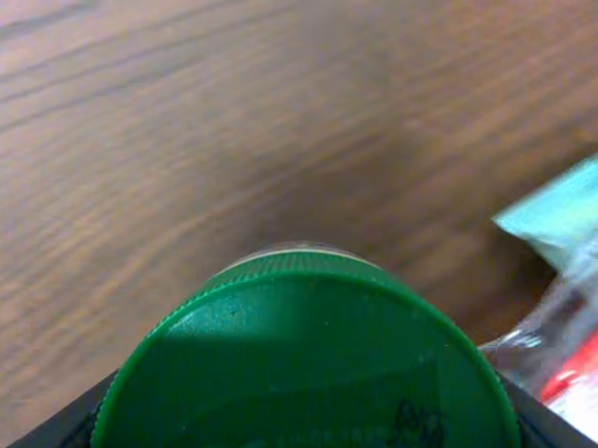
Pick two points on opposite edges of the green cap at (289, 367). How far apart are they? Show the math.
Physical span ≈ 5.8 cm
Opposite edges: (122, 367), (489, 367)
Span in pixels = 489 - 122 = 367 px
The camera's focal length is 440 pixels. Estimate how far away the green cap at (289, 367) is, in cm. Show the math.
Distance from the camera = focal length · physical span / span in pixels = 440 · 5.8 / 367 = 7.0 cm
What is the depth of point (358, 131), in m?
0.182
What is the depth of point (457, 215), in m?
0.167
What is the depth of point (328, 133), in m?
0.182
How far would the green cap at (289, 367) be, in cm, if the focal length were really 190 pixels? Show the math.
Distance from the camera = focal length · physical span / span in pixels = 190 · 5.8 / 367 = 3.0 cm
